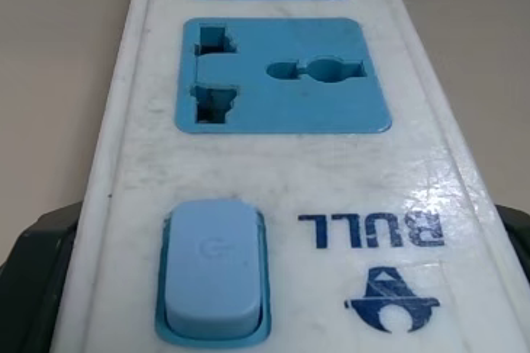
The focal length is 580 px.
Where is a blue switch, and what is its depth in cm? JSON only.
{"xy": [214, 270], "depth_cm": 6.4}
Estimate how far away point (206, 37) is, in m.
0.107
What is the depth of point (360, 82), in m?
0.092
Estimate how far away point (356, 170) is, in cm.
7.8
